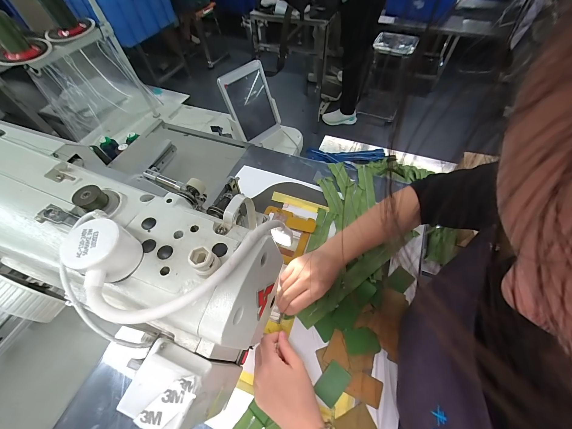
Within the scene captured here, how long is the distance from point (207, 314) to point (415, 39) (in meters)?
2.203

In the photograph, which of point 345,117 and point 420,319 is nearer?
point 420,319

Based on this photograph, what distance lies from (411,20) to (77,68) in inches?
82.68

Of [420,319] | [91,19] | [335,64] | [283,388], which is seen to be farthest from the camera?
[335,64]

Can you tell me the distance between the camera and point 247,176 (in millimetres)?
609

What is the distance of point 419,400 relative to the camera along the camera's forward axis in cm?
27.2

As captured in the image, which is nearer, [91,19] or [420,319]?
[420,319]

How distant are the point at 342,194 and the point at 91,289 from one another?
18.63 inches

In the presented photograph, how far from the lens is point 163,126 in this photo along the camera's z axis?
29.11 inches

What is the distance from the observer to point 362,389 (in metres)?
0.352

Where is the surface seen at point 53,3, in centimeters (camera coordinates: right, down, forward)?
(-58.8, -53.5, 61.0)

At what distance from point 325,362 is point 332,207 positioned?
0.960 ft

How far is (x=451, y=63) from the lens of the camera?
1.864 metres

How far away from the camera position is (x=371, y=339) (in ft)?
1.261

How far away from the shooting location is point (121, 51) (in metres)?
0.782

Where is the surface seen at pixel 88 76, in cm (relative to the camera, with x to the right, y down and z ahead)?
(-59.3, -41.7, 72.7)

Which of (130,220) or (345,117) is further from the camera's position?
(345,117)

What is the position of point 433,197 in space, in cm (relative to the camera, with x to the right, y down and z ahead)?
(24.2, -2.8, 39.7)

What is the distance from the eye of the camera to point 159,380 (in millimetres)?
159

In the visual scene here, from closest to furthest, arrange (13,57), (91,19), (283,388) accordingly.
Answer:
(283,388)
(13,57)
(91,19)

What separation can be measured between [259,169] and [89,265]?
470 millimetres

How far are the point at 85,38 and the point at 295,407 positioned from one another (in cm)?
102.9

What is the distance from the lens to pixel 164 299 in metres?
0.181
